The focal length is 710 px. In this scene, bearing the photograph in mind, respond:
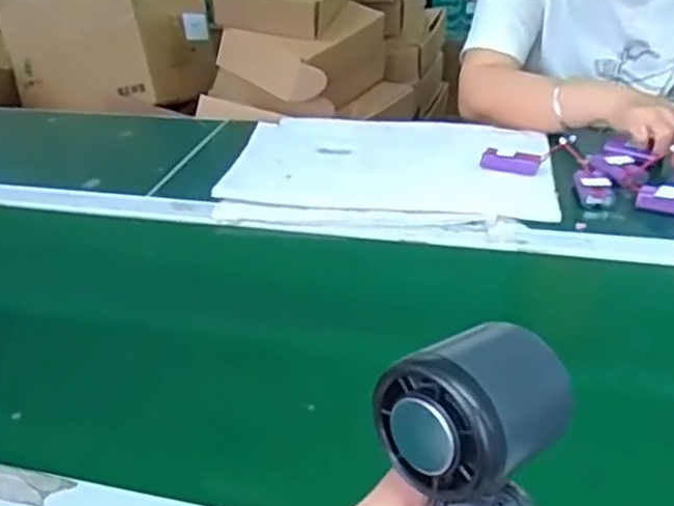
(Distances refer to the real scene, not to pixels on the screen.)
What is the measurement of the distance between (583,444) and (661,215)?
38.5 cm

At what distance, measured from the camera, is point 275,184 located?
0.897 metres

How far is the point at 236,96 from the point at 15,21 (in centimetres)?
48.1

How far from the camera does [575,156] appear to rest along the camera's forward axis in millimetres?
914

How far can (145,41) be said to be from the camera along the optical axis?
1343mm

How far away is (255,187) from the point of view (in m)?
0.886

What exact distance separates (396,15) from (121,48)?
51.8 centimetres

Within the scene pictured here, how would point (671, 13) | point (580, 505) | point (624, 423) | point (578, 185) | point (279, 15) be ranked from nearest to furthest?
point (580, 505) → point (624, 423) → point (578, 185) → point (671, 13) → point (279, 15)

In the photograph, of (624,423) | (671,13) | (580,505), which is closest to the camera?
(580,505)

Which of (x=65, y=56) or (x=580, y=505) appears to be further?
(x=65, y=56)

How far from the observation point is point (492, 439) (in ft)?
0.796

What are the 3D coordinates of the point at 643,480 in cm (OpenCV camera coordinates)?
(21.1, 15.8, 49.6)

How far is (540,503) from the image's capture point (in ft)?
1.594

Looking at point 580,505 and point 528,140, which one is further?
point 528,140

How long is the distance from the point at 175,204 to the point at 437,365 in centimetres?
64.7

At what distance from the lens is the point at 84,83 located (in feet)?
4.694

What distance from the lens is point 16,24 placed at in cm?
145.7

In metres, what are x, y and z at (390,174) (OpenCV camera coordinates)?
(0.068, -0.100, 0.952)

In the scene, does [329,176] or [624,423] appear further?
[329,176]

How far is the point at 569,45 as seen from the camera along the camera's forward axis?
1.121m

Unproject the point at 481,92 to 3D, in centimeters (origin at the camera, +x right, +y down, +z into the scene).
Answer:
(20.9, -23.1, 109.1)

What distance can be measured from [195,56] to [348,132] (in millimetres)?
562

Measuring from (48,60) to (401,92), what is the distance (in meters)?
0.730
